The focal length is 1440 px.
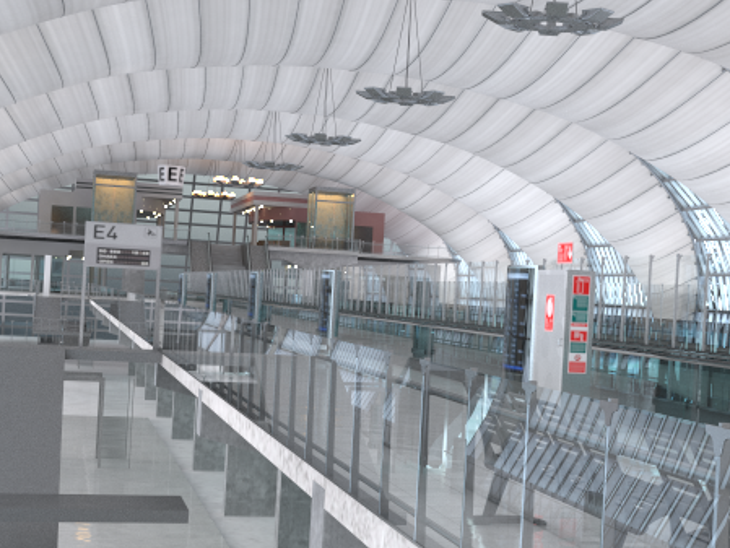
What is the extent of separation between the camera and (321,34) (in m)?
63.1

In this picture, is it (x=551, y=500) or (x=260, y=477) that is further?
(x=260, y=477)

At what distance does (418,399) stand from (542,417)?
2.22 m

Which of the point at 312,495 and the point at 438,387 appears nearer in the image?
the point at 438,387

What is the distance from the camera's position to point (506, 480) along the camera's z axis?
6.64 meters

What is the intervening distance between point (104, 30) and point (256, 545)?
98.6ft

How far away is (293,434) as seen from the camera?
1272 cm

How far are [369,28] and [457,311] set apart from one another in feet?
110

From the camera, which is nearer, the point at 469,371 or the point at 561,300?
the point at 469,371

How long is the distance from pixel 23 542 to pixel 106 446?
73.0ft

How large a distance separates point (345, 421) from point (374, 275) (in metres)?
29.2

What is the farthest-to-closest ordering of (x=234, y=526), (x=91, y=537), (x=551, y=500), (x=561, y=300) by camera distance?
(x=234, y=526) → (x=91, y=537) → (x=561, y=300) → (x=551, y=500)

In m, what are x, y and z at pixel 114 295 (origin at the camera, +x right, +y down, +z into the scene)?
(-9.53, 0.82, 56.16)

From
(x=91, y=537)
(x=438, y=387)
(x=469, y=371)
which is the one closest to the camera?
(x=469, y=371)

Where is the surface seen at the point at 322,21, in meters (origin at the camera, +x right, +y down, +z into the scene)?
(-1.76, -10.74, 61.99)

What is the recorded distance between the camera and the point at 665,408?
16317 millimetres

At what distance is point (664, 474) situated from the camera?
490cm

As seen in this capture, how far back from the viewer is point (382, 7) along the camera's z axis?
61126mm

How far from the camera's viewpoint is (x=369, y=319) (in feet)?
107

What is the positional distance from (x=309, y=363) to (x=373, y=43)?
52.9 meters

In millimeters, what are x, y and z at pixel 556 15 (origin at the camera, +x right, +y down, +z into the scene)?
(5205, -7002, 38877)

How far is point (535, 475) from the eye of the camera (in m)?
6.24

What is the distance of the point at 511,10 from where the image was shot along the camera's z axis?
39180 mm
